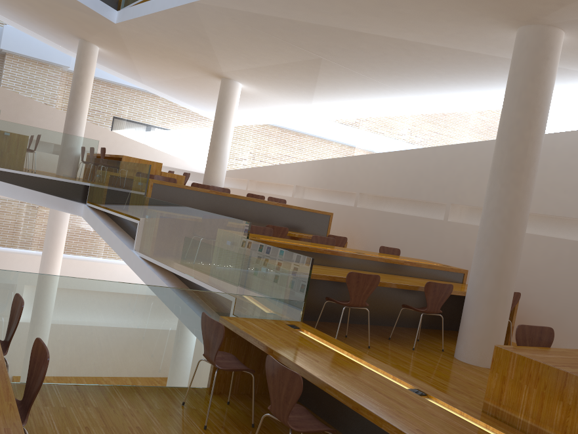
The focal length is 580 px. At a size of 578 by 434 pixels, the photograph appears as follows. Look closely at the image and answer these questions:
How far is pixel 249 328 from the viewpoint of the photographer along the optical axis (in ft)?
14.0

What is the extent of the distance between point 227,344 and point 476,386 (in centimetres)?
206

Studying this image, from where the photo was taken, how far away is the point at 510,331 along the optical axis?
6.54 meters

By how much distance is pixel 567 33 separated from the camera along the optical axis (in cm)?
557

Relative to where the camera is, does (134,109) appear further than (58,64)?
Yes

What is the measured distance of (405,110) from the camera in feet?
32.6

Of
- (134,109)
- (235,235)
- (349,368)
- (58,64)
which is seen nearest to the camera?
(349,368)

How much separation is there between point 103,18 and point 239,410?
8128 millimetres

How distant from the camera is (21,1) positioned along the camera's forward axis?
11251 millimetres

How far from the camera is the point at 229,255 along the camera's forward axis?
237 inches

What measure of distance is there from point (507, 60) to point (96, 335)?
5.48 metres

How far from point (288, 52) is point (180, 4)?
1717 mm

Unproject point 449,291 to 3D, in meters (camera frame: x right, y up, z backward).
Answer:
(1.61, -0.75, -5.89)

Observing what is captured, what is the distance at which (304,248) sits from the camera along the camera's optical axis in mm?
6149

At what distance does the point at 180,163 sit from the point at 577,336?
442 inches

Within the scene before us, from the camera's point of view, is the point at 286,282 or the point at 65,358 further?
the point at 286,282

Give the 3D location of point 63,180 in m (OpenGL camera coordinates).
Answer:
(-3.87, 0.62, -9.92)

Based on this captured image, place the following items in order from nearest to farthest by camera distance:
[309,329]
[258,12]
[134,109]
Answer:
[309,329]
[258,12]
[134,109]

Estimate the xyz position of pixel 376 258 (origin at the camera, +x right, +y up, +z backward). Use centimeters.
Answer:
(100, -47, -666)

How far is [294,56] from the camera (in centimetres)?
881

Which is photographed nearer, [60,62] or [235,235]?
[235,235]

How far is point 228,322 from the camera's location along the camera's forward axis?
14.3ft

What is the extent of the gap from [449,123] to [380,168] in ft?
4.88
